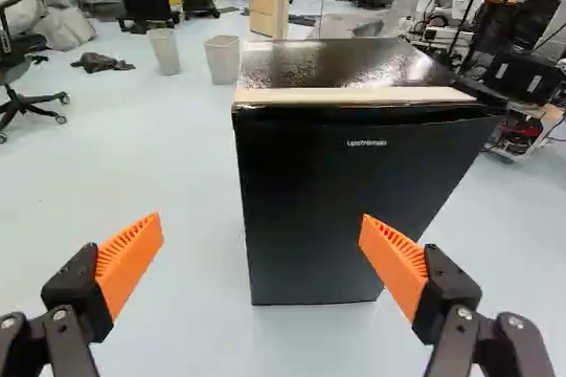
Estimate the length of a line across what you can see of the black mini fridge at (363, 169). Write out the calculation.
Real size ≈ 45.3 cm
Edges: (238, 174), (469, 166)
Apparent size = √((469 - 238)² + (174 - 166)²) = 231 px
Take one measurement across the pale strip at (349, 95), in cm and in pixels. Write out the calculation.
Real size ≈ 41.9 cm
Edges: (234, 95), (470, 95)
Apparent size = 470 - 234 = 236 px
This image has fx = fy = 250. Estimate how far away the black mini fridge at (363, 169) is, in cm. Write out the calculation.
Distance = focal length × real size / apparent size = 250 × 45.3 / 231 = 49.0 cm
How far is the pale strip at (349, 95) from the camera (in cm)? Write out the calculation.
Distance = focal length × real size / apparent size = 250 × 41.9 / 236 = 44.4 cm
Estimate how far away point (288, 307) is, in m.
0.886
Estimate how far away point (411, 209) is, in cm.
56.8
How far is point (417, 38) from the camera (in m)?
2.090
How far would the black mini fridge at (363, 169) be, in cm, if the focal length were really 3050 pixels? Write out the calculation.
Distance = focal length × real size / apparent size = 3050 × 45.3 / 231 = 598.1 cm
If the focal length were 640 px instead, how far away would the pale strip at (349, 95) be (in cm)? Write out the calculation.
Distance = focal length × real size / apparent size = 640 × 41.9 / 236 = 113.6 cm
